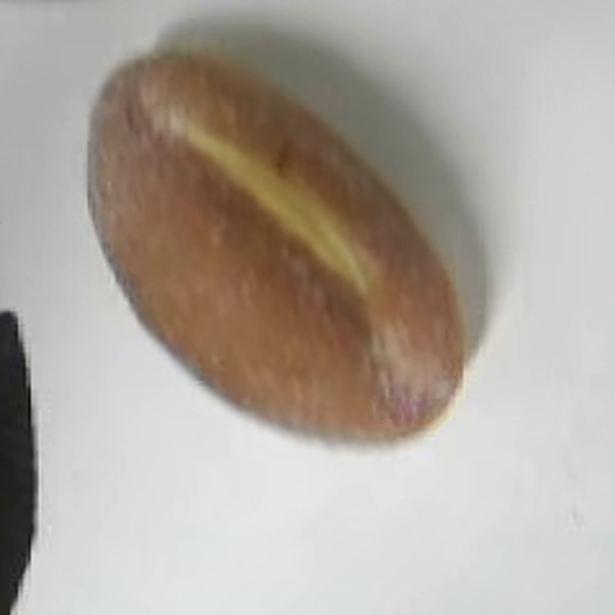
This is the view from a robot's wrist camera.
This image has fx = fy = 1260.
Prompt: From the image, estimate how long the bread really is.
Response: Somewhere around 109 millimetres.

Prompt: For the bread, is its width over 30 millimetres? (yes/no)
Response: Yes.

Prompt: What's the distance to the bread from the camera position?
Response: That's 273 millimetres.

